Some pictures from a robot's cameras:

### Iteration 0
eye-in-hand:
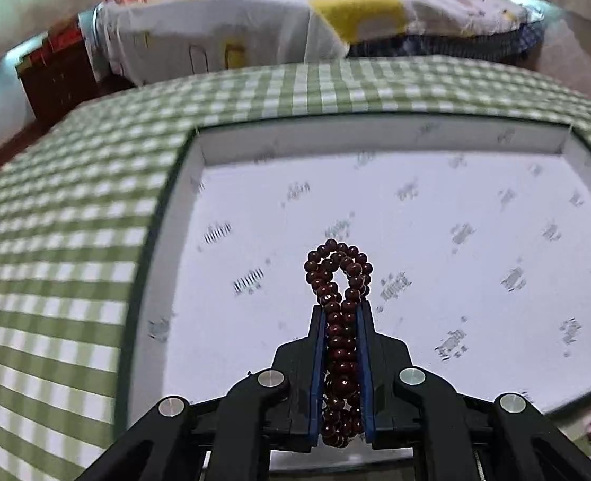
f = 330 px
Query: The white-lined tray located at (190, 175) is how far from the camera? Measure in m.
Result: Around 0.215 m.
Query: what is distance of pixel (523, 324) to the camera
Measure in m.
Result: Around 0.139 m.

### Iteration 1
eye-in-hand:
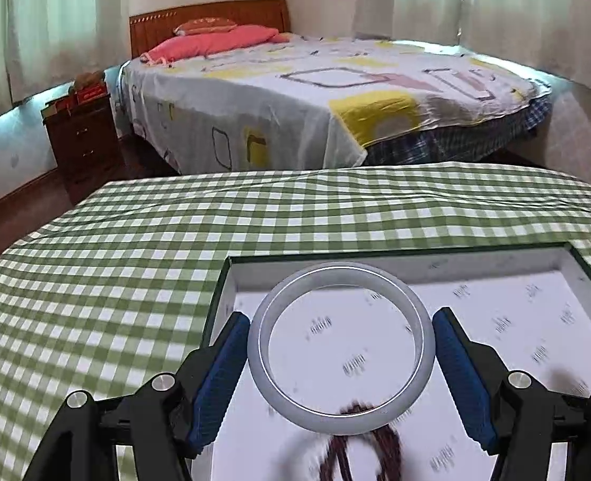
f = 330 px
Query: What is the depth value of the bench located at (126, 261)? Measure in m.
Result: Around 0.329 m.

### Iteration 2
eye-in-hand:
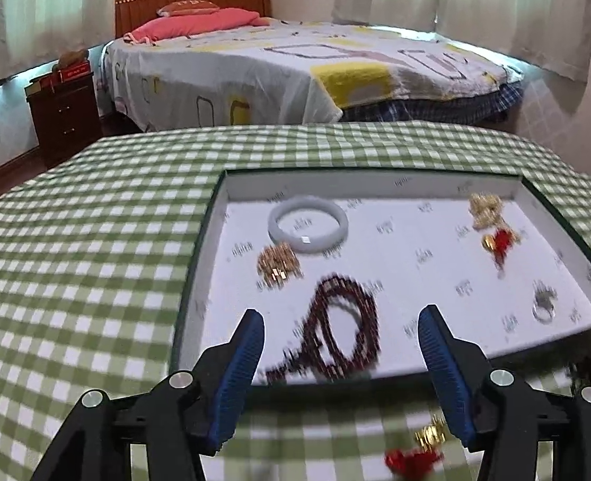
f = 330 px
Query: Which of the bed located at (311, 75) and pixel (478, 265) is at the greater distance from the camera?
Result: The bed located at (311, 75).
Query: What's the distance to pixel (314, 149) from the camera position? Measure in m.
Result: Around 0.414 m.
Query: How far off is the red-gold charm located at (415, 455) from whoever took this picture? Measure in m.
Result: Around 0.133 m.
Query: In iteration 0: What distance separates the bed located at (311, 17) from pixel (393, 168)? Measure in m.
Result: Around 0.346 m.
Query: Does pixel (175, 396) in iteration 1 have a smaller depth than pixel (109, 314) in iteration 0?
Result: Yes.
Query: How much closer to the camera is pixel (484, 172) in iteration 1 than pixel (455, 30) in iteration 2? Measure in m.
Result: 0.906 m.
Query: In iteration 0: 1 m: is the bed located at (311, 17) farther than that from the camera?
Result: No.
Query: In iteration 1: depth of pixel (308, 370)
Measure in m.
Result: Around 0.217 m.
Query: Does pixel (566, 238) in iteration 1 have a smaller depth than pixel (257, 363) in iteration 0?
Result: No.
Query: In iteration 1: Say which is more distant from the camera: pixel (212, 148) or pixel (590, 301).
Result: Pixel (212, 148).
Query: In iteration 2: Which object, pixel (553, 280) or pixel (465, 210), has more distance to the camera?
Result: Pixel (465, 210).
